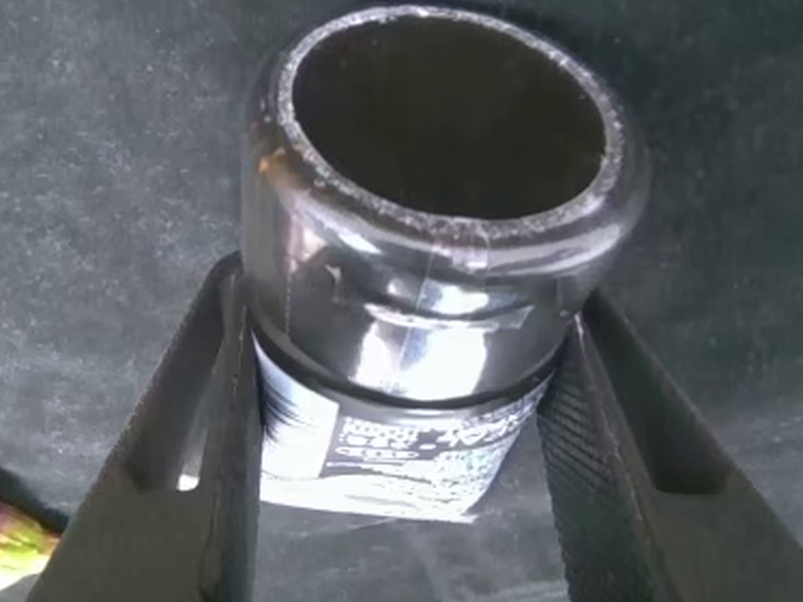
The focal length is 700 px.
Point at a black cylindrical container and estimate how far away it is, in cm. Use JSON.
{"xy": [445, 175], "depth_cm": 7.7}
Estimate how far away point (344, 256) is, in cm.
7.4
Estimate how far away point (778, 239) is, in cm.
12.2
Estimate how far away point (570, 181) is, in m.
0.076
